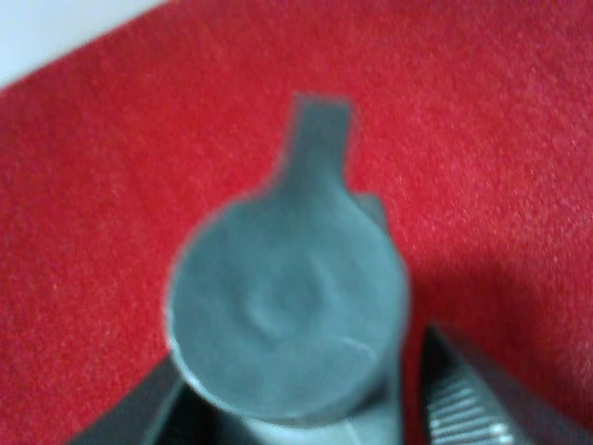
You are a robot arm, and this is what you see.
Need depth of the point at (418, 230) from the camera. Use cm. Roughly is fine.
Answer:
22 cm
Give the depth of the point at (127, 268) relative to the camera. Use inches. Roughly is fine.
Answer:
9 in
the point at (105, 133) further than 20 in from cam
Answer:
no
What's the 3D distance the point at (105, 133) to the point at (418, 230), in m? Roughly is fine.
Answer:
0.15 m
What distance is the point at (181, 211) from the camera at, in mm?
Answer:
241 mm
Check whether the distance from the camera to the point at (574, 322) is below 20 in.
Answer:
yes
